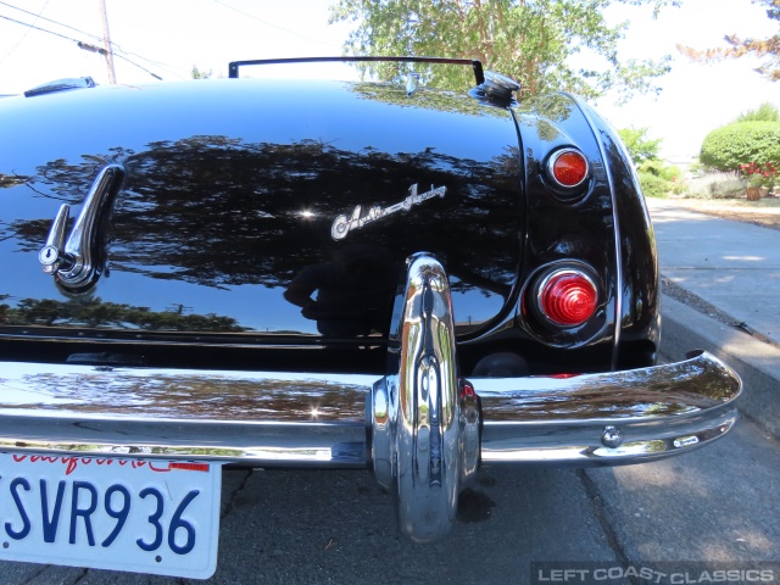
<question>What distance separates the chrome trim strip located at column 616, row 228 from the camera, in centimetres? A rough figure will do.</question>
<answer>102 centimetres</answer>
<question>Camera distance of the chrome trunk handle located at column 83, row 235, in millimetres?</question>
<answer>989 millimetres</answer>
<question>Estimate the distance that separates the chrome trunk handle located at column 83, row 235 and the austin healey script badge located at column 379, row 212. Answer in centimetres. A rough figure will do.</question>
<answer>37 centimetres</answer>
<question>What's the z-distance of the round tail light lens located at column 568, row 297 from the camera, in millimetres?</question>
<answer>981 millimetres</answer>
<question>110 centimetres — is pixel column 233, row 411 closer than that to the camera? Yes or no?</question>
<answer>Yes</answer>
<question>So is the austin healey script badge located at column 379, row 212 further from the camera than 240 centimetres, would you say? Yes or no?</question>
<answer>No</answer>
